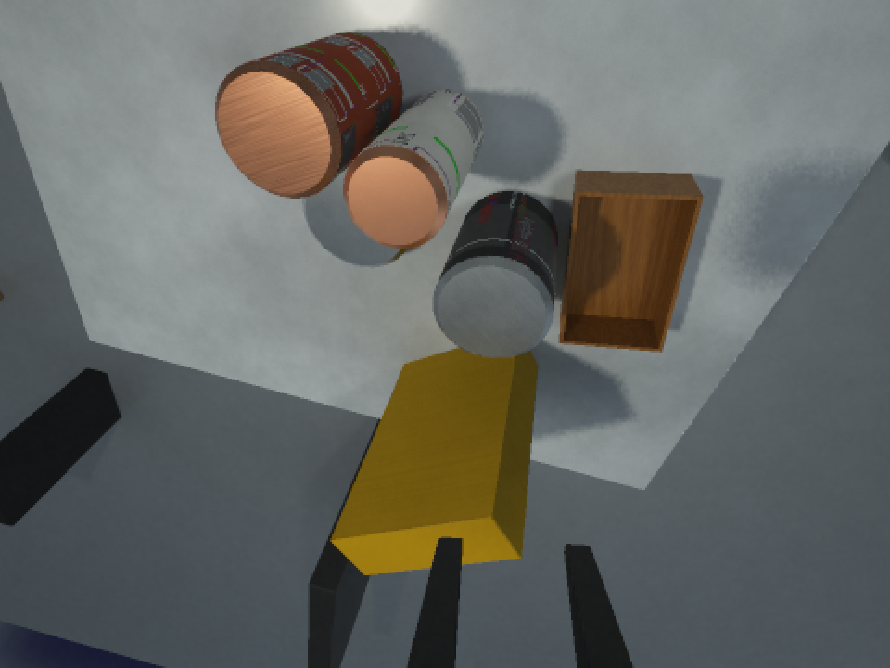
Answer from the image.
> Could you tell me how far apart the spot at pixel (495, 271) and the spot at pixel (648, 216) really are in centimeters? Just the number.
14.4
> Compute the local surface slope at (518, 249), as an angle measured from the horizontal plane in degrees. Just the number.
90
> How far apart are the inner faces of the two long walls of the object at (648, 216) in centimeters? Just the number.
7.1
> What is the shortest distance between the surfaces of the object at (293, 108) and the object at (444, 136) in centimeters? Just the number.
0.7
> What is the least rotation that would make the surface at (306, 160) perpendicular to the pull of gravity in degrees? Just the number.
0
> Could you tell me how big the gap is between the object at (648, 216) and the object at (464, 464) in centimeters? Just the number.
3.8
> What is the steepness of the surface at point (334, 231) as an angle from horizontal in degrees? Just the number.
0
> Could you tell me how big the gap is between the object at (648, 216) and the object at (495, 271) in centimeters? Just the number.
0.8
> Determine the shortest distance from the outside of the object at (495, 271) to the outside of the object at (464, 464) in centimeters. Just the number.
5.2
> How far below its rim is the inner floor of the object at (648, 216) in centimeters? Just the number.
3.8
